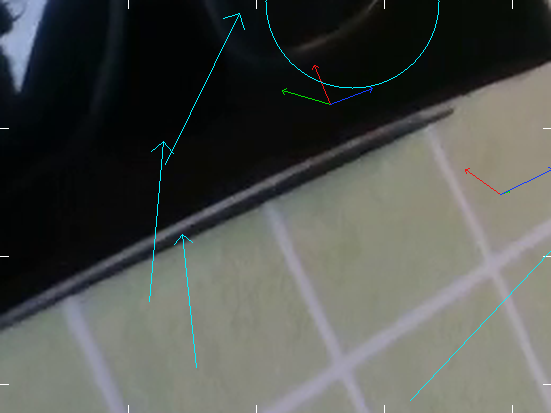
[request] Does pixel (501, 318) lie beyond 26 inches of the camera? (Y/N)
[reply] N
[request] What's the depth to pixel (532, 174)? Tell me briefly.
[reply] About 11.6 inches from the camera.
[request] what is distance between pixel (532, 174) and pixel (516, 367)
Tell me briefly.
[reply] Roughly 1.8 inches in a straight line.
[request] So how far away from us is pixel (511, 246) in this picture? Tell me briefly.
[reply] Roughly 11.3 inches.
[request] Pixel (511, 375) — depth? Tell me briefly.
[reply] Looks like 11.0 inches.
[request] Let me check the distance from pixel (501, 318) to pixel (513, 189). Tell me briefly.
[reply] My estimate is 1.2 inches.
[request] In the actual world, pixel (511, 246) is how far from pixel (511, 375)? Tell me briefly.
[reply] Estimated: 1.1 inches.
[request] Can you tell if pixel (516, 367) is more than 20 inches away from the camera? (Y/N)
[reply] N
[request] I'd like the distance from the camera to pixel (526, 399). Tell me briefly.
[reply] Maybe 11.0 inches.
